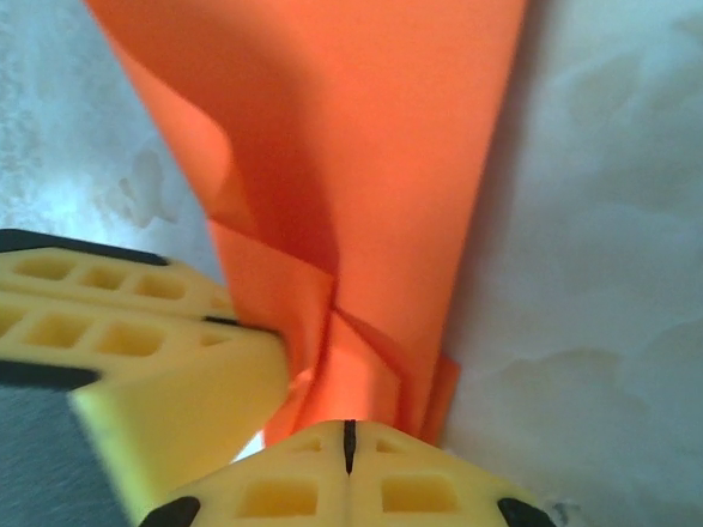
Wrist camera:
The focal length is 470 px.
please estimate depth for the point at x=430, y=466
No need to be exact.
Answer:
0.07 metres
How far apart are the point at x=553, y=450 and the point at x=430, y=466 in real space, point to point? No need to be exact.
Answer:
0.02 metres
How far does the camera sit from the point at x=361, y=129? No need to be exact.
Answer:
0.08 metres
What's the range from the camera to the point at x=553, y=450? No need to be exact.
Answer:
0.08 metres
Estimate depth: the point at x=565, y=228. No need to be exact.
Answer:
0.07 metres
